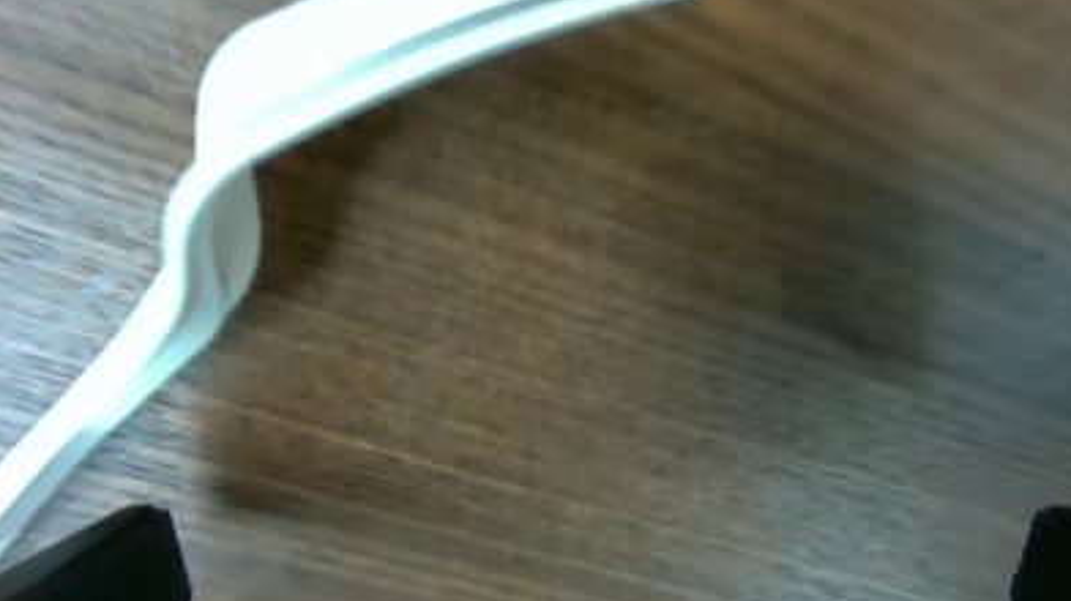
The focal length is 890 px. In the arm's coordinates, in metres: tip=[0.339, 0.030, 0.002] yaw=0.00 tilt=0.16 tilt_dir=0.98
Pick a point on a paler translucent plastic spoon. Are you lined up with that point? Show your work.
Paler translucent plastic spoon: at (438, 12)
Where the gripper would land: (590, 473)
Offset right in the image ≈ -0.015 m
Offset up in the image ≈ 0.055 m
Image right, in the arm's axes = (cos(yaw), sin(yaw)) = (cos(0.00), sin(0.00)) = (1.000, 0.000)
Image up, in the arm's axes = (-sin(yaw), cos(yaw)) = (0.000, 1.000)
Move = offset right * image right + offset up * image up = -0.015 * (1.000, 0.000) + 0.055 * (0.000, 1.000) = (-0.015, 0.055) m
Target = tip + move = (0.339, 0.030) + (-0.015, 0.055) = (0.324, 0.085) m
Distance to move = sqrt((-0.015)^2 + 0.055^2) = 0.057 m
Lined up (within 0.02 m)? 0.057 >= 0.02, so no
